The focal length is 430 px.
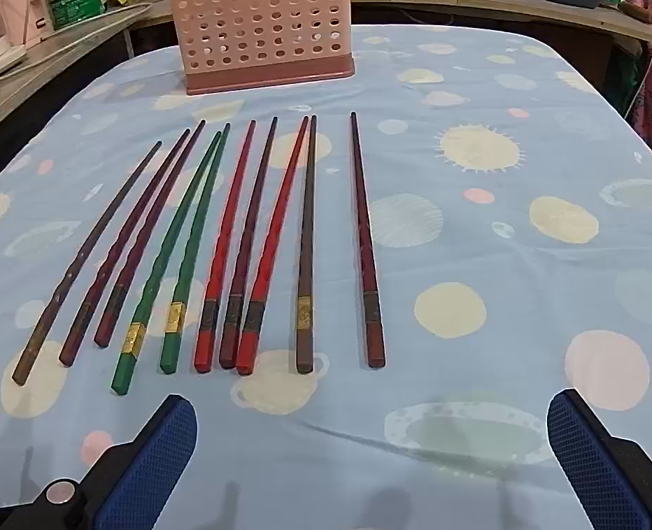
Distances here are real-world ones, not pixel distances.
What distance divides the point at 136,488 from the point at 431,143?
30.4cm

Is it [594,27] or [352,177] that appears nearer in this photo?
[352,177]

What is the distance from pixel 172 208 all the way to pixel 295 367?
16.2cm

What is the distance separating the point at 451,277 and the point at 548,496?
0.403 feet

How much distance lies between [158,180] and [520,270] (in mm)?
267

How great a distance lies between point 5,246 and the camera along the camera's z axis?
0.291m

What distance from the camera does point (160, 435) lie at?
9.2 cm

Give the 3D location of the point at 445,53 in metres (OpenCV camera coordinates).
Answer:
(0.140, -0.260, 0.471)

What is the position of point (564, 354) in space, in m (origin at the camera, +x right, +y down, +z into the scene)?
(0.113, 0.043, 0.182)

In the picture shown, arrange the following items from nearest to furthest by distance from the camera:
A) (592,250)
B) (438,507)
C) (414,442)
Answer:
1. (438,507)
2. (414,442)
3. (592,250)

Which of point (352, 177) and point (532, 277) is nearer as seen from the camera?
point (532, 277)

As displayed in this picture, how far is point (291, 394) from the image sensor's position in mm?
187

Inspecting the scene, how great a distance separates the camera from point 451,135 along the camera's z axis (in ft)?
1.063

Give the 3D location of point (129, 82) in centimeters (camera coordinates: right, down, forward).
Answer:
(-27.1, -24.5, 50.8)

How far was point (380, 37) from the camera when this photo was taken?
1.747 feet

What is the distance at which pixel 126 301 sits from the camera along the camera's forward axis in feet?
0.773

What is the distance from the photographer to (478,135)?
323 millimetres

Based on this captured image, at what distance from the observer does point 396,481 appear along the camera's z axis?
153 mm

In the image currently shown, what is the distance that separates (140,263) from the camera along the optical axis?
257 mm

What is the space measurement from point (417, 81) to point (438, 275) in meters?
0.268

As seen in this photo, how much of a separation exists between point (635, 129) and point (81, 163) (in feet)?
3.491

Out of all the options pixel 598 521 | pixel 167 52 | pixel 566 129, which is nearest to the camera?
pixel 598 521

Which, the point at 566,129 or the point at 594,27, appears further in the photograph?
the point at 594,27
